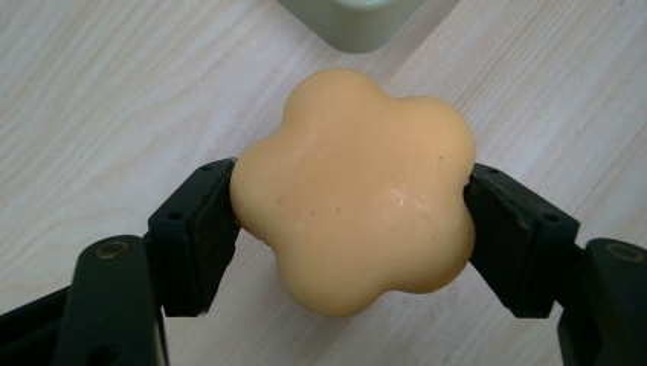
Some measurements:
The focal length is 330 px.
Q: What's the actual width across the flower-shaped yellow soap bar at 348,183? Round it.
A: ~2 inches
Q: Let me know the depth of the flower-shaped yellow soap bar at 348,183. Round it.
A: ~3 inches
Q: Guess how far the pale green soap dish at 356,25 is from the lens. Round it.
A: ~5 inches
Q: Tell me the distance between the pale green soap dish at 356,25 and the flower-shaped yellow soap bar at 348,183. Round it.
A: ~3 inches
